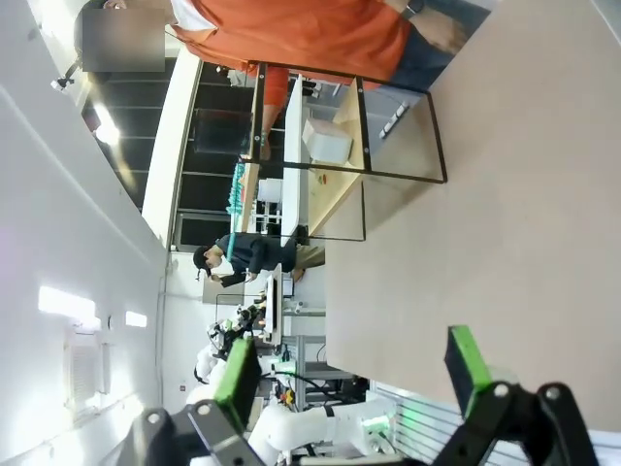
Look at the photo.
How much larger is the depth of the spot at column 370, row 215 than that of the shelf near column 344, row 184, in m? If it isn't there, say "none". around 0.28 metres
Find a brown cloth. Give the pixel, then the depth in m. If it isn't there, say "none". none
